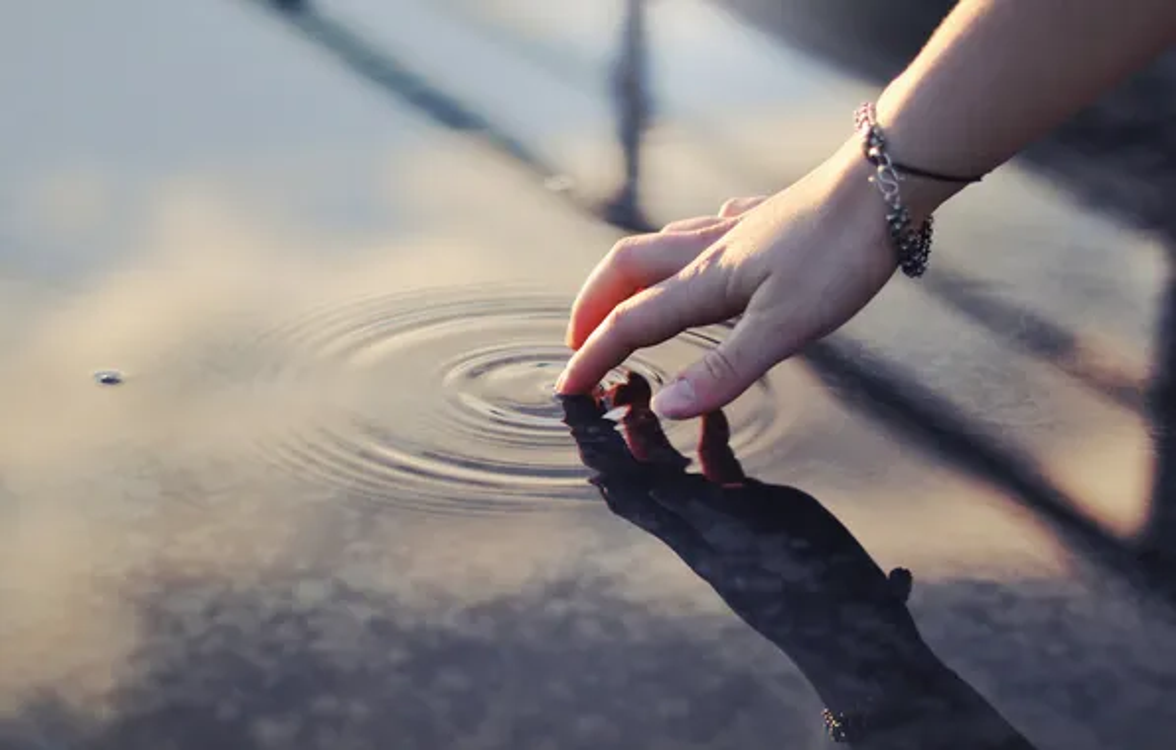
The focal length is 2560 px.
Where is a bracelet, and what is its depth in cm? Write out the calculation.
Location: (892, 196)
Edge pixels: (861, 105), (920, 275)
Size in pixels = √((920 − 861)² + (275 − 105)²) = 180 px
Physical size ≈ 6.8 cm
Depth = focal length × physical size / size in pixels = 2560 × 6.8 / 180 = 96.7 cm
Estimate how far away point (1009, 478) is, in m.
0.933
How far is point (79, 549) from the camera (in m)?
0.873
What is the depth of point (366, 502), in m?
0.906
